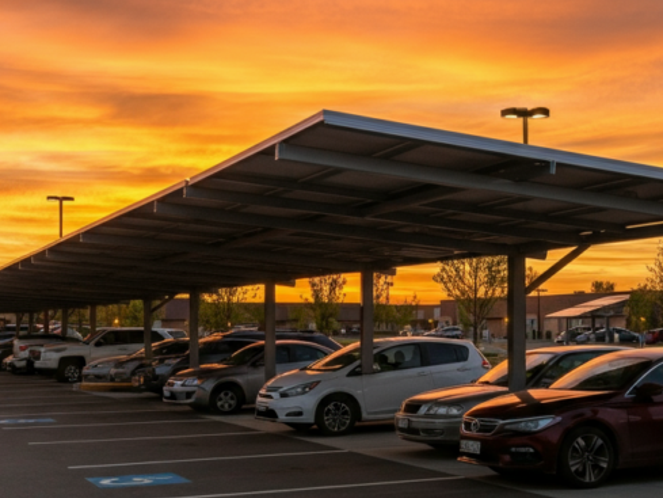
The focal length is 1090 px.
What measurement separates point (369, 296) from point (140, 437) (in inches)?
189

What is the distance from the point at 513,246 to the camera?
16548 mm

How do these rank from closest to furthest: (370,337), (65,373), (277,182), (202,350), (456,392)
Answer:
1. (277,182)
2. (456,392)
3. (370,337)
4. (202,350)
5. (65,373)

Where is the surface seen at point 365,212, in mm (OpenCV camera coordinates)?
(445, -479, 14209)

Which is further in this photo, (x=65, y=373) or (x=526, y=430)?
(x=65, y=373)

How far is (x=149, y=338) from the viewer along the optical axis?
102 ft

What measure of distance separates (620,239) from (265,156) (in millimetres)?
5980

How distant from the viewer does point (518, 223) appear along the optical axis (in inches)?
585

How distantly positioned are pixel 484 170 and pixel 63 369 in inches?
1069

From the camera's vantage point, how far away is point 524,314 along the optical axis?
16217 millimetres

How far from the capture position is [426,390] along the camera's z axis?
61.4 feet

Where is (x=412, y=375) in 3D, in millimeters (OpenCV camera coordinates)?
(1405, 2177, 18677)

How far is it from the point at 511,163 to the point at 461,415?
15.5 ft

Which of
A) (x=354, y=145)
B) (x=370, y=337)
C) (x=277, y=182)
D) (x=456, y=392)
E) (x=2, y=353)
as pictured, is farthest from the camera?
(x=2, y=353)

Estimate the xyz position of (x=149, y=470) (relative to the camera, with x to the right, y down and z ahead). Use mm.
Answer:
(-2353, 2870, 14237)

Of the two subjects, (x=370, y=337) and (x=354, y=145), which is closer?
(x=354, y=145)

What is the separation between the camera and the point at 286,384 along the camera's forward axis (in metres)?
18.4

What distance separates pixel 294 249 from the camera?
1939cm

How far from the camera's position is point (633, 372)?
42.0ft

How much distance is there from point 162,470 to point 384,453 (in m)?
3.34

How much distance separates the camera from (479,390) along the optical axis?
15.3 meters

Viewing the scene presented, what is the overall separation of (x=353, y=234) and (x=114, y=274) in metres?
13.9

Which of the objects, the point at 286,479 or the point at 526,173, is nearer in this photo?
the point at 526,173
